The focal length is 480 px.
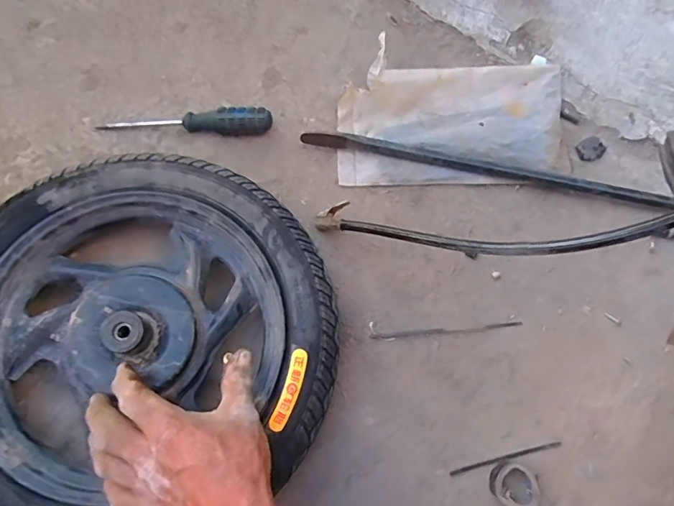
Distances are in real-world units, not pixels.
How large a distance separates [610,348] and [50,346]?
0.554 meters

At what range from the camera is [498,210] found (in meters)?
0.541

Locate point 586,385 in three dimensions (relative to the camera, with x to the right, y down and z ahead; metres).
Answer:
(0.256, 0.136, 0.490)

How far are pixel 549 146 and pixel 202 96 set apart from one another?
407 millimetres

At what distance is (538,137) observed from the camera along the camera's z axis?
21.65 inches

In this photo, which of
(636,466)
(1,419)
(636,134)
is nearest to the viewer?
(1,419)

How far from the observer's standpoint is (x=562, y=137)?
0.563 metres

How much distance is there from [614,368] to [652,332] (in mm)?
63

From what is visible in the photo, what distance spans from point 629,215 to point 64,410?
0.622 meters

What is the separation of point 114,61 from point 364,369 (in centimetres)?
46.3

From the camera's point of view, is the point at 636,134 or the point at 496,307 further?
the point at 636,134

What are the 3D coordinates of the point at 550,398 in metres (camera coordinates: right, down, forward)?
(0.216, 0.147, 0.483)

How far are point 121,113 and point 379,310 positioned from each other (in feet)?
1.213

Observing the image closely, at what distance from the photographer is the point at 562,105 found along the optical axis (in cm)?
58.2

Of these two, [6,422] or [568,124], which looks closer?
[6,422]

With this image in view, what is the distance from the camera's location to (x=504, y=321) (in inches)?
19.79

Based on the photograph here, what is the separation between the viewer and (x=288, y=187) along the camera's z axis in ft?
1.749

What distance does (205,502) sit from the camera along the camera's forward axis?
32.2cm

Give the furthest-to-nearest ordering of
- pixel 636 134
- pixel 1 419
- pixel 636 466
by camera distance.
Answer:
pixel 636 134 → pixel 636 466 → pixel 1 419

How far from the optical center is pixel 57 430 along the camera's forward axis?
0.438 meters

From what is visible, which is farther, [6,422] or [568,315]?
[568,315]

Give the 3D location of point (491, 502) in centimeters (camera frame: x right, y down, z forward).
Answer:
(14.5, 23.3, 44.7)

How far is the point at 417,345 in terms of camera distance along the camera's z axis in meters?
0.491
